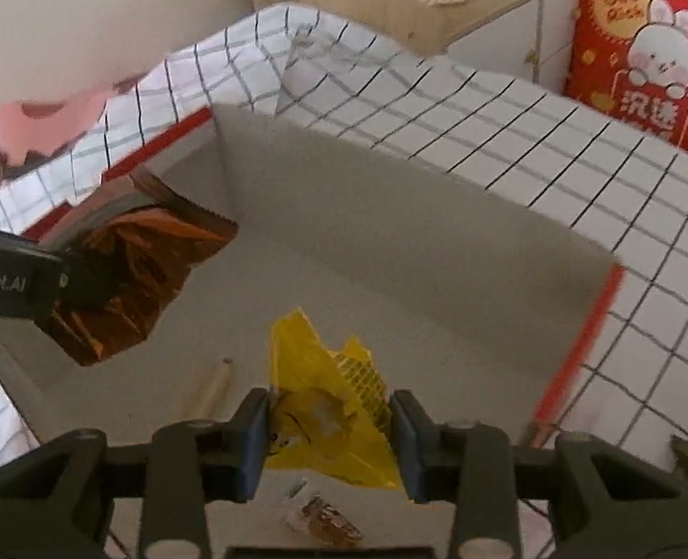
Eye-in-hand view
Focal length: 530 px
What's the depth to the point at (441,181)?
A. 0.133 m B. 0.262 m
B

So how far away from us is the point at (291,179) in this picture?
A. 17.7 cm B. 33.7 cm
B

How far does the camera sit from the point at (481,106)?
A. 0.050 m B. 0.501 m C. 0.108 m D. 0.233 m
B

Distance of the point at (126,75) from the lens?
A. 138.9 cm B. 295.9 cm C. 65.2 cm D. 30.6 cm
C

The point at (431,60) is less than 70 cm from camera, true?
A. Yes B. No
A

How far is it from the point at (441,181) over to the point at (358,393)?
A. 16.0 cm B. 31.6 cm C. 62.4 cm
A

